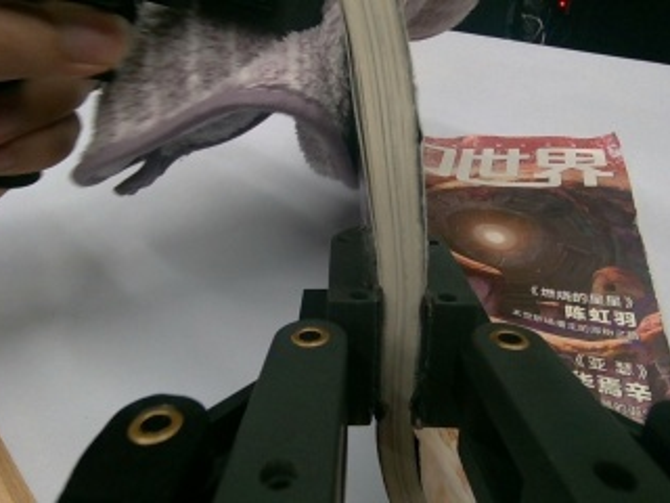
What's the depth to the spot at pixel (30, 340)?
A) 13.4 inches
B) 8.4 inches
B
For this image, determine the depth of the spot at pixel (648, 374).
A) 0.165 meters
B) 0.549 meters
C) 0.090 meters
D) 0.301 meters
A
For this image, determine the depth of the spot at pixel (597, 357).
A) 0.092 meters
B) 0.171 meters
B
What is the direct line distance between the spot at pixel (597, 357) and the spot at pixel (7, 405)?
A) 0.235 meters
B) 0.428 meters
A
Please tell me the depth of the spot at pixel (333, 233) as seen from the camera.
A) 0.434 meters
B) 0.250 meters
B
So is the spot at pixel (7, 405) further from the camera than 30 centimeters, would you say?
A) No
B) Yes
A
